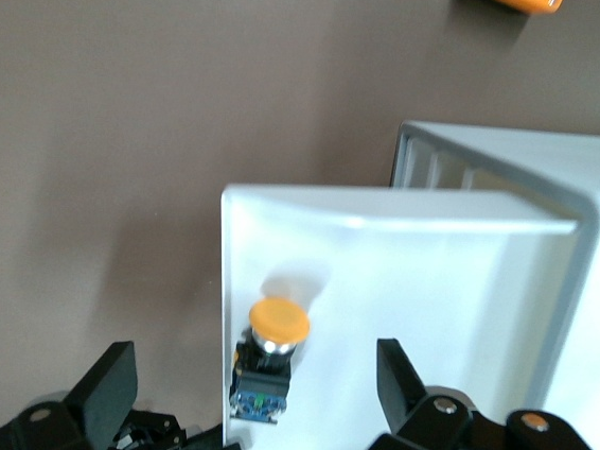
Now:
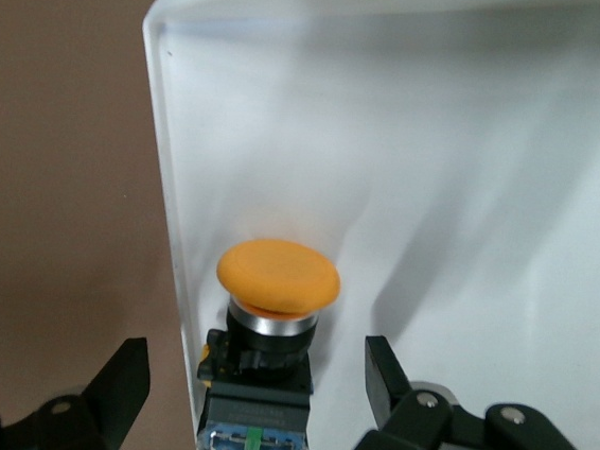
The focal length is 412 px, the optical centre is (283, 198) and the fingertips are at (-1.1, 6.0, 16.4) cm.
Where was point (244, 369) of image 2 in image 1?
[259, 367]
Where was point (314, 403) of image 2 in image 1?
[291, 382]
